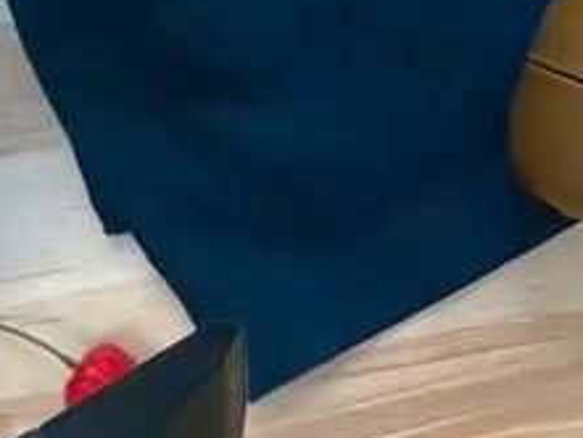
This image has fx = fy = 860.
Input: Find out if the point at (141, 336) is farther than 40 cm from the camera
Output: No.
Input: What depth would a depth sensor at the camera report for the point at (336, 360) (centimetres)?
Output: That's 27.0 cm.
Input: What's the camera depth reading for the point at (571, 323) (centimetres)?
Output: Its depth is about 25.6 cm.
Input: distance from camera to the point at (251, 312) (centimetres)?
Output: Depth: 26.3 cm.
